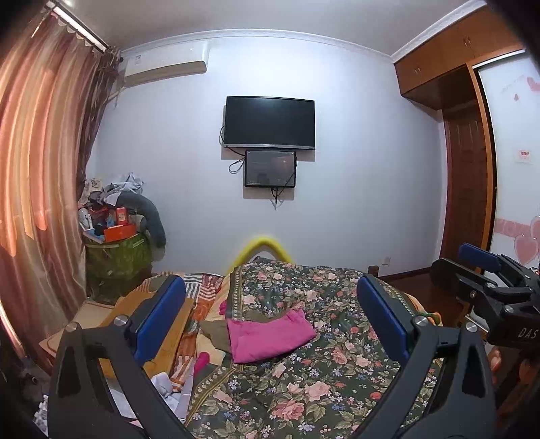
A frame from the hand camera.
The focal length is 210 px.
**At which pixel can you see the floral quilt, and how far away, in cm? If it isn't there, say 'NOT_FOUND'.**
x=324, y=378, 35 cm

